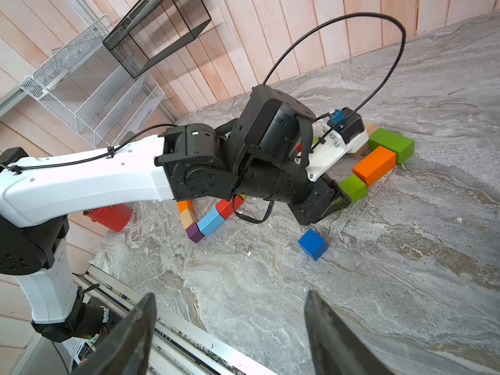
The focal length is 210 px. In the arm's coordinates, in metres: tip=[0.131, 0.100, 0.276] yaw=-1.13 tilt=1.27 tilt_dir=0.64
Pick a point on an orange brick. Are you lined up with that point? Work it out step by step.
Orange brick: at (378, 162)
Going straight down, the gripper lands at: (345, 362)
Offset right in the picture ≈ 0.138 m
Offset up in the picture ≈ 0.239 m
Picture right, in the arm's axes = (cos(yaw), sin(yaw)) = (cos(-1.13), sin(-1.13)) = (0.427, -0.904)
Picture up, in the arm's axes = (-sin(yaw), cos(yaw)) = (0.904, 0.427)
Move = offset right × picture right + offset up × picture up = 0.138 × (0.427, -0.904) + 0.239 × (0.904, 0.427) = (0.275, -0.023) m
Target = tip + move = (0.131, 0.100) + (0.275, -0.023) = (0.406, 0.077) m
Length of the move = √(0.275² + (-0.023)²) = 0.276 m
Lined up (within 0.02 m)? 0.276 ≥ 0.02, so no
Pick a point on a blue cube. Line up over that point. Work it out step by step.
Blue cube: at (311, 242)
Going straight down, the gripper lands at: (345, 362)
Offset right in the picture ≈ 0.001 m
Offset up in the picture ≈ 0.136 m
Picture right, in the arm's axes = (cos(yaw), sin(yaw)) = (cos(-1.13), sin(-1.13)) = (0.427, -0.904)
Picture up, in the arm's axes = (-sin(yaw), cos(yaw)) = (0.904, 0.427)
Move = offset right × picture right + offset up × picture up = 0.001 × (0.427, -0.904) + 0.136 × (0.904, 0.427) = (0.123, 0.057) m
Target = tip + move = (0.131, 0.100) + (0.123, 0.057) = (0.254, 0.157) m
Length of the move = √(0.123² + 0.057²) = 0.136 m
Lined up before moving (within 0.02 m)? 0.136 ≥ 0.02, so no
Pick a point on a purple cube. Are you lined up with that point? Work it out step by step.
Purple cube: at (195, 235)
Going straight down, the gripper lands at: (345, 362)
Offset right in the picture ≈ -0.246 m
Offset up in the picture ≈ 0.221 m
Picture right, in the arm's axes = (cos(yaw), sin(yaw)) = (cos(-1.13), sin(-1.13)) = (0.427, -0.904)
Picture up, in the arm's axes = (-sin(yaw), cos(yaw)) = (0.904, 0.427)
Move = offset right × picture right + offset up × picture up = -0.246 × (0.427, -0.904) + 0.221 × (0.904, 0.427) = (0.095, 0.317) m
Target = tip + move = (0.131, 0.100) + (0.095, 0.317) = (0.226, 0.417) m
Length of the move = √(0.095² + 0.317²) = 0.331 m
Lined up (within 0.02 m)? 0.331 ≥ 0.02, so no
